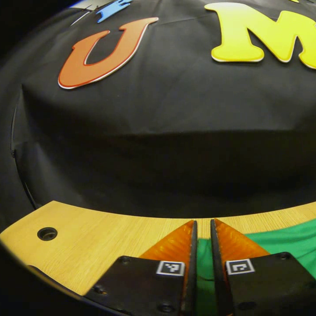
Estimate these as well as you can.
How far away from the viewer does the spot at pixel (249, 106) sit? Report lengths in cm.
18.5 centimeters
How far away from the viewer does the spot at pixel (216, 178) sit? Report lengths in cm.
24.4 centimeters
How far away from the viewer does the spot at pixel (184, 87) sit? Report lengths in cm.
21.9 centimeters
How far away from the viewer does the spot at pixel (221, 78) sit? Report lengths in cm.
19.3 centimeters
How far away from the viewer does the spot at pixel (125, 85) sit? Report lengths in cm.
25.9 centimeters
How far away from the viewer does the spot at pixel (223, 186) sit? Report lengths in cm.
24.1 centimeters
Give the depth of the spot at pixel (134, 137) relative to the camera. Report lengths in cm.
26.9 centimeters
